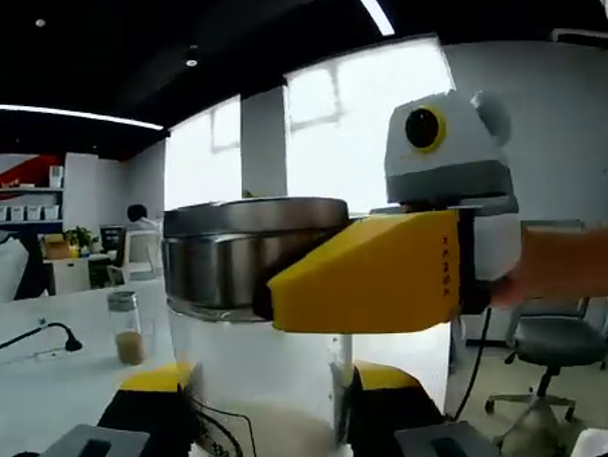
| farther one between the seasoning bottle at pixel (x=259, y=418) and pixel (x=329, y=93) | pixel (x=329, y=93) |
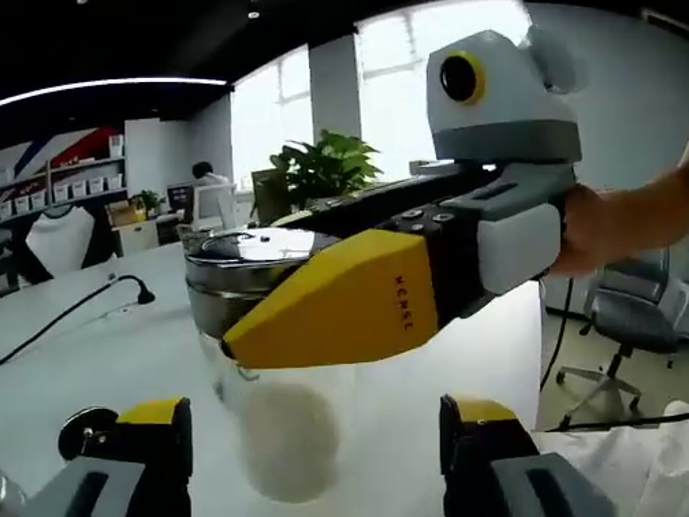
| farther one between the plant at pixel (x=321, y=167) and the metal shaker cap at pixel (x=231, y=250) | plant |
